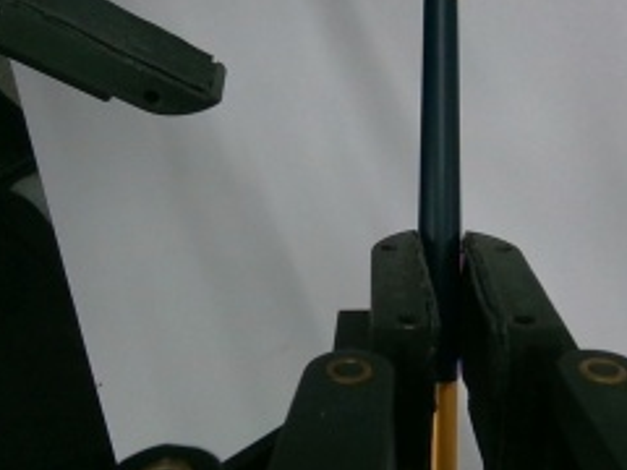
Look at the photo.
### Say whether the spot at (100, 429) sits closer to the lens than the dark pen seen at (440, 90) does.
No.

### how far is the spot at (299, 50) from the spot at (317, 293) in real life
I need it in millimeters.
~97 mm.

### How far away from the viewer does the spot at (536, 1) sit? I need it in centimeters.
~20.6 cm.

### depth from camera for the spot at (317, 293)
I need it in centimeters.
~20.6 cm.

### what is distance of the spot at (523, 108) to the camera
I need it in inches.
~7.8 in.

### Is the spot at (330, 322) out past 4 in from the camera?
Yes.

